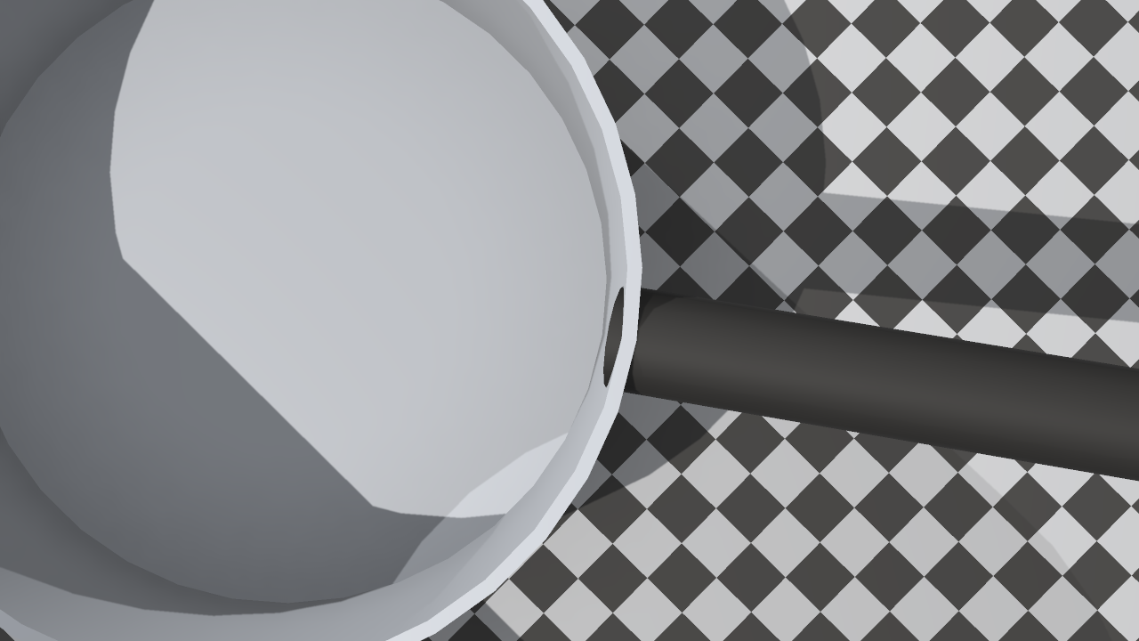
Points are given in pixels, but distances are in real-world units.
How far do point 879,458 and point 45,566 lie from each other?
20.2 centimetres

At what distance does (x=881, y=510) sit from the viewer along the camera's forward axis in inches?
19.76

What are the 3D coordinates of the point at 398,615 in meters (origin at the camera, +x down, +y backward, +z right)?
(0.064, -0.436, -0.037)

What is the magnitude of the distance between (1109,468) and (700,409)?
0.130 meters

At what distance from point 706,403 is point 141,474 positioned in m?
0.160

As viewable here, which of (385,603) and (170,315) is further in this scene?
(170,315)

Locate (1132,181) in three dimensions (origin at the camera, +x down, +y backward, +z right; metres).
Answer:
(-0.035, -0.502, 0.140)

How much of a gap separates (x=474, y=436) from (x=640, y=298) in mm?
100

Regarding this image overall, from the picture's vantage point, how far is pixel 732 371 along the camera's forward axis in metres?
0.404

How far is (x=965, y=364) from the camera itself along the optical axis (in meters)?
0.397

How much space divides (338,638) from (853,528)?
0.140 m

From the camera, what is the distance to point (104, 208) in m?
0.498

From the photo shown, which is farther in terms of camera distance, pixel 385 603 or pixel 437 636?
pixel 437 636

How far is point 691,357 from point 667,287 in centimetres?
9.8

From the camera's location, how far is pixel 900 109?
1.648 ft

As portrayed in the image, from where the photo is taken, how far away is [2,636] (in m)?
0.502

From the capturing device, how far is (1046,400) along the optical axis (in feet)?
1.287

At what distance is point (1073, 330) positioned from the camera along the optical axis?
502mm

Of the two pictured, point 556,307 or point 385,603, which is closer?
point 385,603

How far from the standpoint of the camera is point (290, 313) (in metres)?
0.498

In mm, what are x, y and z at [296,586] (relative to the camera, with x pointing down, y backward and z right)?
(66, -498, -67)
